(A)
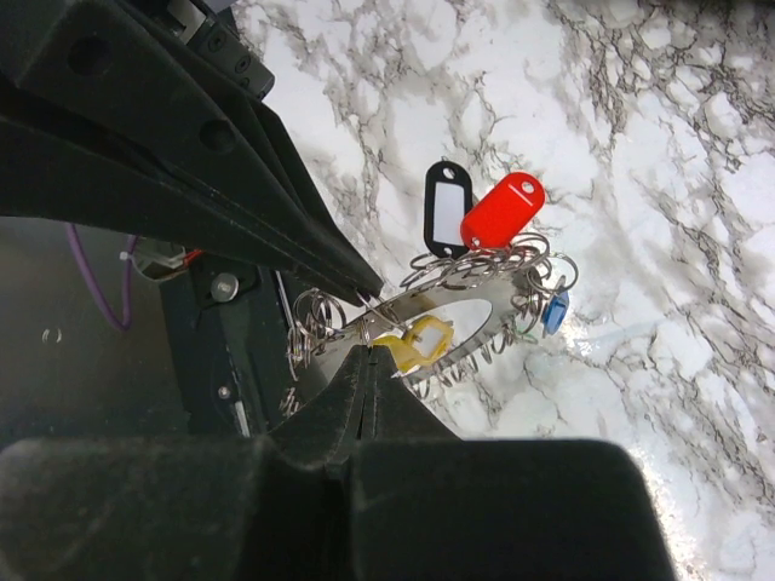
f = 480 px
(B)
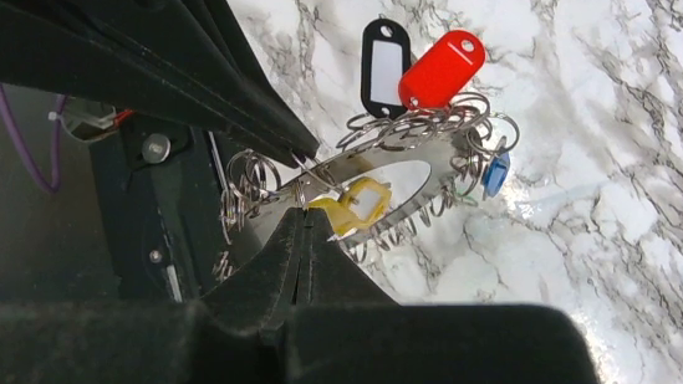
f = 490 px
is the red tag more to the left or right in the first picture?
right

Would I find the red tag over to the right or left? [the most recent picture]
right

